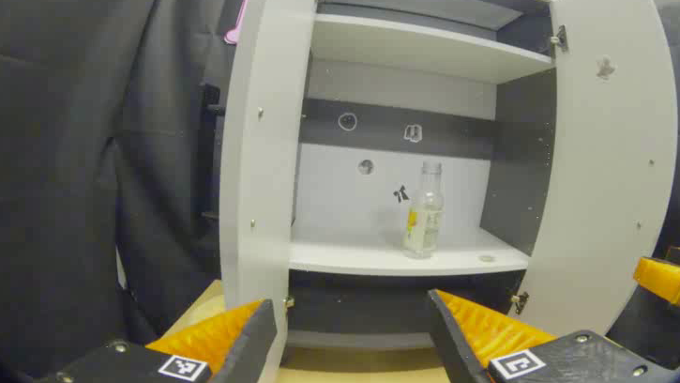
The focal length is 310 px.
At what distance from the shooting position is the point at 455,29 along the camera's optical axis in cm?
66.1

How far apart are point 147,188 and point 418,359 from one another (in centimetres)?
95.4

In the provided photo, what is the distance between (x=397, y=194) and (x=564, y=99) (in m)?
0.480

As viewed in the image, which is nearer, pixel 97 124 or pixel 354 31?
pixel 354 31

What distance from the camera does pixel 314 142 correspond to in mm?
741

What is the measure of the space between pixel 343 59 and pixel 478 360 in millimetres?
754

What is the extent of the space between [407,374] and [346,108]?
0.771 meters

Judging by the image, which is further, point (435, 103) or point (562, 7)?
point (435, 103)

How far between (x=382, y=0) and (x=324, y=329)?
886 mm

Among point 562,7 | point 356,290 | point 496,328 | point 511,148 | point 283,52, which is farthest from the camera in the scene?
point 356,290

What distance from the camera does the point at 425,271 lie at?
0.506 metres

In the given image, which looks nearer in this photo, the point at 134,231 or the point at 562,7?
the point at 562,7

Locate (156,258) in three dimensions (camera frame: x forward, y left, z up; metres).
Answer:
(0.857, 0.612, -0.280)

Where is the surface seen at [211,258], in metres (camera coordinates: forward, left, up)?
(0.897, 0.414, -0.260)

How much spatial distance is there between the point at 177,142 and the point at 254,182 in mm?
755

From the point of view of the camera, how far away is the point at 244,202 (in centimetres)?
21.1

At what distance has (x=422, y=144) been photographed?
2.446ft

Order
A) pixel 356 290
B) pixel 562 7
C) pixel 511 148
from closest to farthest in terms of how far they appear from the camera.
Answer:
pixel 562 7 < pixel 511 148 < pixel 356 290

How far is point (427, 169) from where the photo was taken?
0.552 metres

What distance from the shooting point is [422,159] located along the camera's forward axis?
75.1 cm

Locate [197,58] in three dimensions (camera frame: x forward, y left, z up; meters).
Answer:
(0.816, 0.477, 0.479)

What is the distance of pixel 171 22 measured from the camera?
778 millimetres

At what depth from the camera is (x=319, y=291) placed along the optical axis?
0.758 meters
